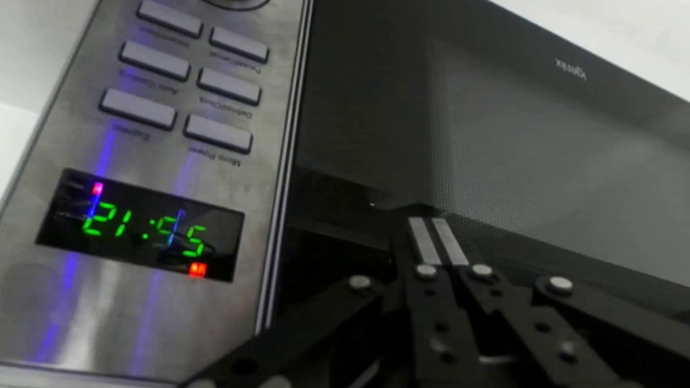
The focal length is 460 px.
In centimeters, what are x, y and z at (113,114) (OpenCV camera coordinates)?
(-7.5, -2.6, 15.0)

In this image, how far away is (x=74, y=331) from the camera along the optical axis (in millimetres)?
121

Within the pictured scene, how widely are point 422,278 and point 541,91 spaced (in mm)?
204

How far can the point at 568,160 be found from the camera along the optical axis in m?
0.259

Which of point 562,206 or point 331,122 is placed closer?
point 331,122

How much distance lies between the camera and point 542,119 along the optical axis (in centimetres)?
26.5

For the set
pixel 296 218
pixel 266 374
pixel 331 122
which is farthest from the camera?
pixel 331 122

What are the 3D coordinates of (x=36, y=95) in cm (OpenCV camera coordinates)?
(-28.1, -9.0, 41.6)

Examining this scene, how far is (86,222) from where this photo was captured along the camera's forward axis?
0.133 metres

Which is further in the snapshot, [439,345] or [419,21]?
[419,21]

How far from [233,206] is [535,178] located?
16.0 centimetres

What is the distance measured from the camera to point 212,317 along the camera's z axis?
138 mm

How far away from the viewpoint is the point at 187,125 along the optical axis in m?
0.158

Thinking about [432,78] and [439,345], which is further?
[432,78]

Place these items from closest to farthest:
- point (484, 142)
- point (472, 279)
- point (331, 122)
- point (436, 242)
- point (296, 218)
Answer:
point (472, 279)
point (436, 242)
point (296, 218)
point (331, 122)
point (484, 142)

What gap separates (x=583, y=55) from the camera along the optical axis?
0.318 metres

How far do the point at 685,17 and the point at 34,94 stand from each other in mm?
520

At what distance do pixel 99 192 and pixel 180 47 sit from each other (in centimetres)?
6.5

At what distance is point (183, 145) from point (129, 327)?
6.1 cm

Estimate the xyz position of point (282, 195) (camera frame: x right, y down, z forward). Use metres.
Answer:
(-0.022, 0.001, 0.165)

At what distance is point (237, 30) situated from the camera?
0.615 ft

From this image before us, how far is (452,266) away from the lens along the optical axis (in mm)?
133
